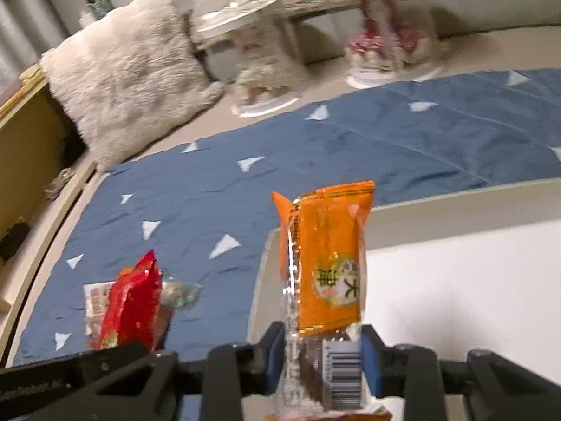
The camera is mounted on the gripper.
Is the orange snack packet near [322, 225] small enough across to fit a 0.7 inches opening?
1) No 2) Yes
Answer: 1)
What distance is the white shallow box near [531, 273] from the camera at?
1) 11 inches 2) 16 inches
Answer: 1)
Tell which is farther away: the orange snack packet near [322, 225] or the fluffy cushion near [127, 78].
1) the orange snack packet 2) the fluffy cushion
Answer: 2)
